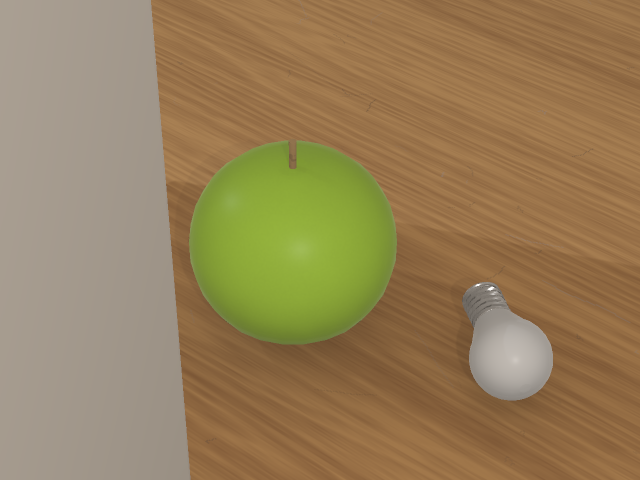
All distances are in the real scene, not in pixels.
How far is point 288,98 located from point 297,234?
16.4 cm

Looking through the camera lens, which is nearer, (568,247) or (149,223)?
(149,223)

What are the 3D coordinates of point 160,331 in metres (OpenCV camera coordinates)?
(-0.038, 0.022, 0.323)

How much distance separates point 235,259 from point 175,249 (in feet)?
0.259

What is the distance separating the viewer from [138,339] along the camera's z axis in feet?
1.011

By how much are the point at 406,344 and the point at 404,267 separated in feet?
0.129

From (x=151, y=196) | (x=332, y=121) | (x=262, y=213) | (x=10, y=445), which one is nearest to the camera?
(x=10, y=445)

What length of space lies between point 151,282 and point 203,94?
27.2 cm

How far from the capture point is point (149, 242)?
0.303 m

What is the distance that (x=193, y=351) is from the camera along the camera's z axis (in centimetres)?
45.7

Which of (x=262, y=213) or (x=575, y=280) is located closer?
(x=262, y=213)

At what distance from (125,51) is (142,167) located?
0.102ft

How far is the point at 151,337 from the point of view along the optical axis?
31.7 cm

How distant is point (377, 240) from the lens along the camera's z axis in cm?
43.0

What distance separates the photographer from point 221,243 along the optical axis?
0.425 meters

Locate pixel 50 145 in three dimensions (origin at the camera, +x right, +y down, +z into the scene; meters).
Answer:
(-0.048, -0.017, 0.240)

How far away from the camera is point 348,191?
1.404ft

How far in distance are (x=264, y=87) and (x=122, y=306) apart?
295mm

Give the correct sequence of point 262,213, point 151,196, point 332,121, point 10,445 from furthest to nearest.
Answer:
point 332,121 > point 262,213 > point 151,196 > point 10,445

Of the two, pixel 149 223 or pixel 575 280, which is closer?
pixel 149 223

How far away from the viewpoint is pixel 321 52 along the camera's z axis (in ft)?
1.961

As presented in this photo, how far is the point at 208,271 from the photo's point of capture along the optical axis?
1.414 feet

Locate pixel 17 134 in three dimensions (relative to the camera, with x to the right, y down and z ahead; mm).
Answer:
(-51, -18, 226)
